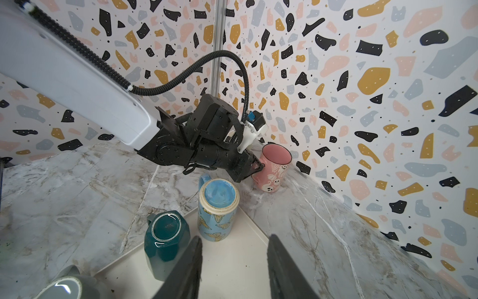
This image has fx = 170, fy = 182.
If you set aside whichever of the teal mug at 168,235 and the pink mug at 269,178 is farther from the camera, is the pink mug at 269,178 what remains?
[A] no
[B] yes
A
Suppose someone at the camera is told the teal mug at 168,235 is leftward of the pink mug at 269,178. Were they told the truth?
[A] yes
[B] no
A
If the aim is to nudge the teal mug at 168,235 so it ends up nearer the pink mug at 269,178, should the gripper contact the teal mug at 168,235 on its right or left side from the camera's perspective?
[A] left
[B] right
A
